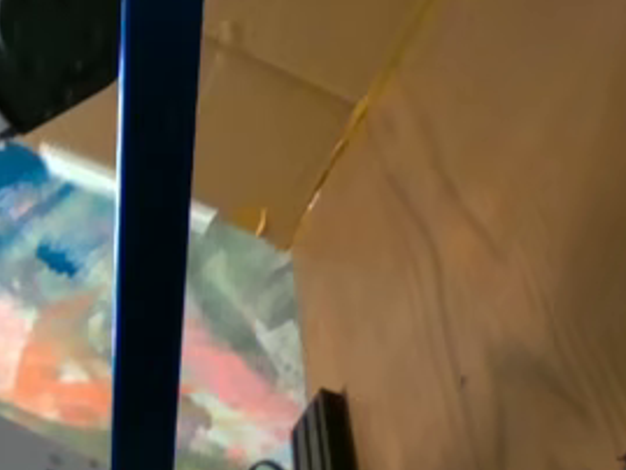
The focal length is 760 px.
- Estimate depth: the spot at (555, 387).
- 0.407 m
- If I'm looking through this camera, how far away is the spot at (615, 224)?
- 0.417 m
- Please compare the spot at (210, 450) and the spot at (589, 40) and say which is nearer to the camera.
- The spot at (589, 40)
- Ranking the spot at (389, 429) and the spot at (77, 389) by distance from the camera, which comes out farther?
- The spot at (77, 389)
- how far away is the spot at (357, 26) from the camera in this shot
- 0.858 m
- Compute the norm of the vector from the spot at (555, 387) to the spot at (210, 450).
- 0.860 m
